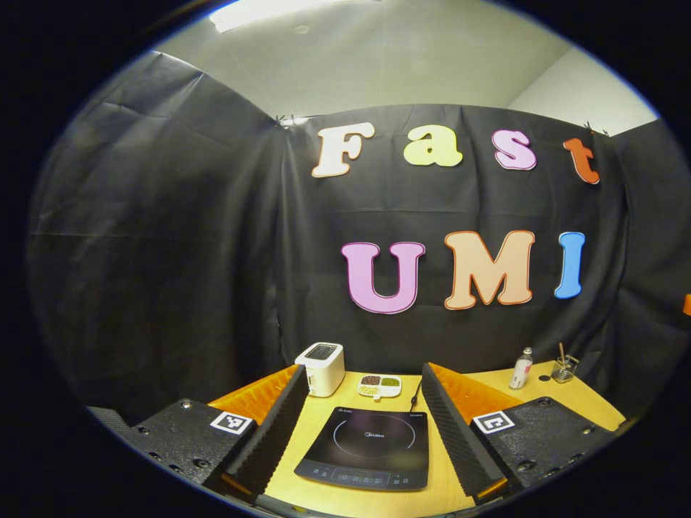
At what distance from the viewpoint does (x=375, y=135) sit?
878 mm

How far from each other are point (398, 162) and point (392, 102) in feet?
1.480

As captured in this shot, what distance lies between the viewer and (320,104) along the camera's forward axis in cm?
99.1

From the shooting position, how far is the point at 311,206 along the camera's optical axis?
0.961 m

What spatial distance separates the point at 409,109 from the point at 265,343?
1339 millimetres

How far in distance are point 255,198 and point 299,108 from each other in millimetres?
721

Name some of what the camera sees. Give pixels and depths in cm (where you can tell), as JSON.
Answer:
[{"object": "white toaster", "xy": [319, 367], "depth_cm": 62.3}, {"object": "black induction cooktop", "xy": [368, 448]}, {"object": "small bottle", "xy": [521, 367], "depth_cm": 53.0}]

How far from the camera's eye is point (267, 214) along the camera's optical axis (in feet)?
3.025

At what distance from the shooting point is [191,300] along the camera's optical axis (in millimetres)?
557

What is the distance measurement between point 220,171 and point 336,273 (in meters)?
0.630

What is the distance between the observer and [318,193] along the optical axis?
95.3 centimetres

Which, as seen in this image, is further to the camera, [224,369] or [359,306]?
[359,306]

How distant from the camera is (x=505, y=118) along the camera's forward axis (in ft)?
2.200

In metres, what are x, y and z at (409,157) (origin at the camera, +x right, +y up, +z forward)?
(0.252, 0.475, 0.834)

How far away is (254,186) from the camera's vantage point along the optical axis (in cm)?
83.8

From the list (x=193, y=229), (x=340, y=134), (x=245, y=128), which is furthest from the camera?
(x=340, y=134)

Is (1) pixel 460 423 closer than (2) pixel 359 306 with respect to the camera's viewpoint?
Yes

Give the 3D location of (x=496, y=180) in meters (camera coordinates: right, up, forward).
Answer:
(0.587, 0.359, 0.716)
